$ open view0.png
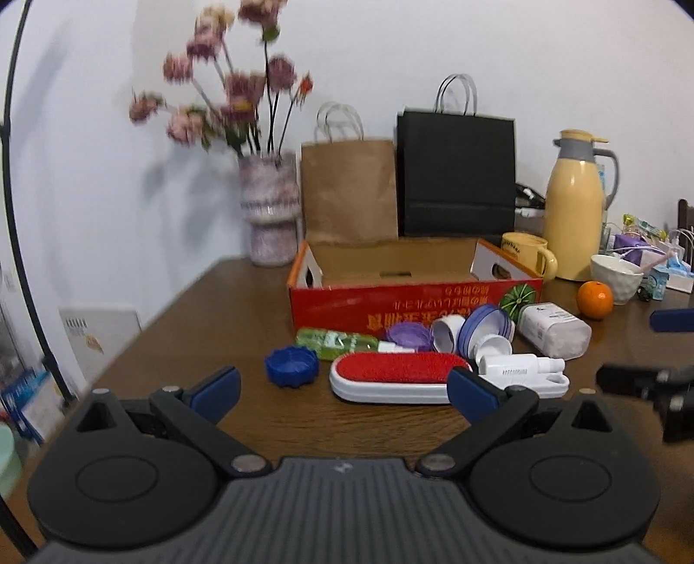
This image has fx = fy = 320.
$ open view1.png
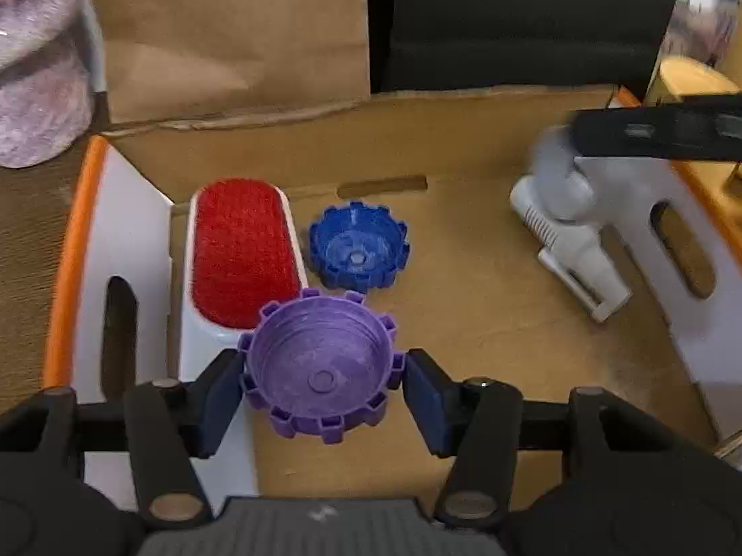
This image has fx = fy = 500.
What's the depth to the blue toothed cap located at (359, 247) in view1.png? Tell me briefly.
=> I'd estimate 27 cm.
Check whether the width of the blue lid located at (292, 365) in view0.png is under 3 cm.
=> no
